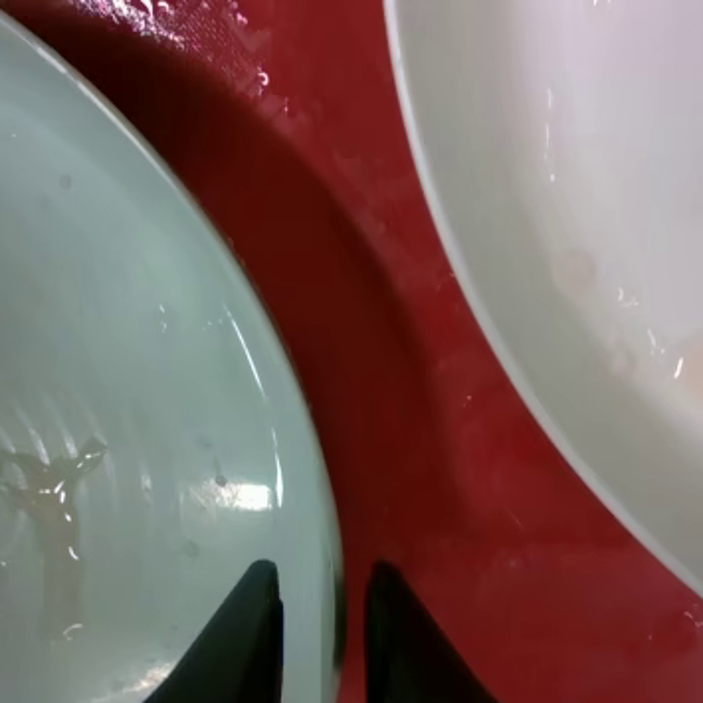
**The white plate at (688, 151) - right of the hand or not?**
yes

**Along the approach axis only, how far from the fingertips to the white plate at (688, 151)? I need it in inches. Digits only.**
0.5

